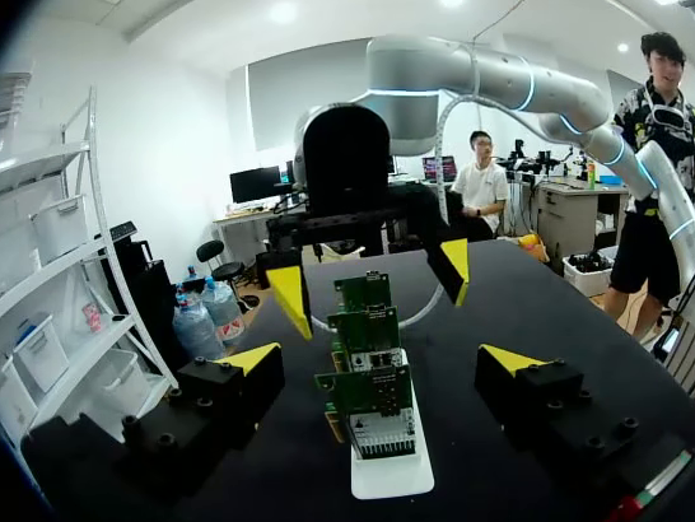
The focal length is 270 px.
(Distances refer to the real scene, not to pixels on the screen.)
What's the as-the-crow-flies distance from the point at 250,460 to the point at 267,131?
3.30 meters
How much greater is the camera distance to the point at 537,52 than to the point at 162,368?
0.63 meters
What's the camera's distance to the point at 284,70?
2.57 meters
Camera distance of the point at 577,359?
0.26 meters
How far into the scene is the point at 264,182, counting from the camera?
2.80 meters
